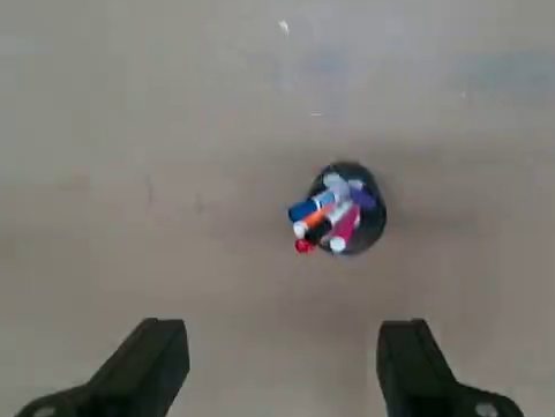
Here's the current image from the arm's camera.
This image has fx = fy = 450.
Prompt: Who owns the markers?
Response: I can't tell from the photo who owns them.

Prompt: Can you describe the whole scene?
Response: A dark round holder filled with colorful markers stands on a plain, pale surface, seen from above. Two dark gripper fingers reach in from the bottom edge of the view. The surface has a few faint marks and smudges.

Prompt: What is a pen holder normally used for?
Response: It is used to keep pens, markers and similar items together and easy to reach.

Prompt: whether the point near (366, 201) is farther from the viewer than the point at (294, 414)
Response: no

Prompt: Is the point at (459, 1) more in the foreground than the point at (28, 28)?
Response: yes

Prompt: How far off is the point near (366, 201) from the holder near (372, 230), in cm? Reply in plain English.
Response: Straight-line distance, the holder near (372, 230) to the point near (366, 201): 3.5 cm.

